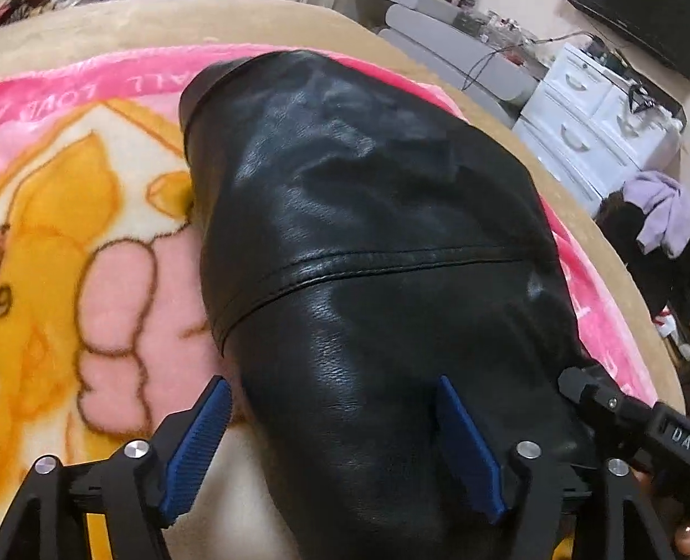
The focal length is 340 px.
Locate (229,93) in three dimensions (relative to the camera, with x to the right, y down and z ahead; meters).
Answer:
(-0.059, -0.099, 0.154)

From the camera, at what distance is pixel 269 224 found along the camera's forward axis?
0.12 metres

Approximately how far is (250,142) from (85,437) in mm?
164

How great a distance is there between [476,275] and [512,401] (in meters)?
0.05

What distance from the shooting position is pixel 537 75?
3.700 ft

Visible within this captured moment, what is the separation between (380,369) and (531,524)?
0.213 ft

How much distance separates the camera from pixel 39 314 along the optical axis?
14.5 centimetres

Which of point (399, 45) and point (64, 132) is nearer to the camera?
point (64, 132)

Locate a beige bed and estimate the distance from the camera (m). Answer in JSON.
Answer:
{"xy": [276, 16], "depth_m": 0.796}

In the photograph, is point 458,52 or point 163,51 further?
point 458,52

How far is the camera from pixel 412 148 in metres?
0.15

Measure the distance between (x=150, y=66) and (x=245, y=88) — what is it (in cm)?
37.2

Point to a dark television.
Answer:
[642,5]

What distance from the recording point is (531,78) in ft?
3.65

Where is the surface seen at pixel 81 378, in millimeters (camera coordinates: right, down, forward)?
(-140, 51, 137)

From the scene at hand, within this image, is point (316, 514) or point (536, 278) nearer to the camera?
point (316, 514)

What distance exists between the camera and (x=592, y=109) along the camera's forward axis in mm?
912

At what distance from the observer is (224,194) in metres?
0.13

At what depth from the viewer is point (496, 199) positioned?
15.0 centimetres

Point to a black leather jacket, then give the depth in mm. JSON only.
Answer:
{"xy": [364, 255], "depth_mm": 117}
